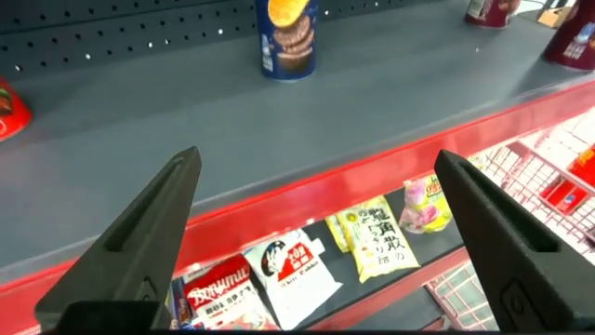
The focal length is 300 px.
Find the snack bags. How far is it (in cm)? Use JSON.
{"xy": [376, 237], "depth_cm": 66.1}
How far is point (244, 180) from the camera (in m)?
0.247
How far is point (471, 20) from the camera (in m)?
0.477
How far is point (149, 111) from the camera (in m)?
0.322
